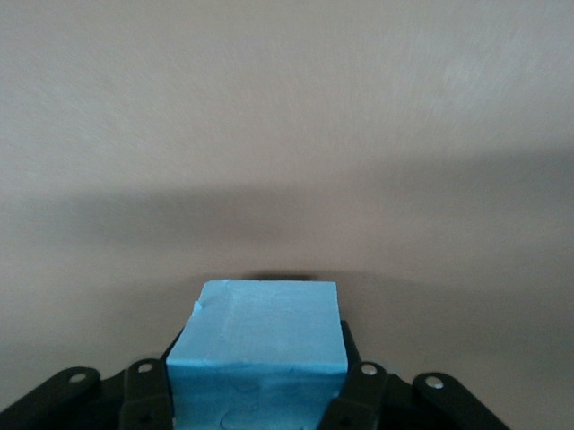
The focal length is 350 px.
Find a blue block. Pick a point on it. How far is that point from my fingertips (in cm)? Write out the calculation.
Where the fingertips would meet: pixel (267, 350), depth ≈ 16.4 cm
Blue block: pixel (257, 357), depth ≈ 11.8 cm
Forward = object depth - fingertip depth = 11.8 - 16.4 = -4.6 cm
Right of the fingertips ≈ -0.1 cm
Down from the fingertips ≈ -1.5 cm
Distance = √(forward² + right² + down²) = √((-4.6)² + (-0.1)² + (-1.5)²) = 4.8 cm
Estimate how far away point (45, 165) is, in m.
0.171
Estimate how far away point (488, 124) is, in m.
0.157
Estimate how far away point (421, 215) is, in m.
0.168
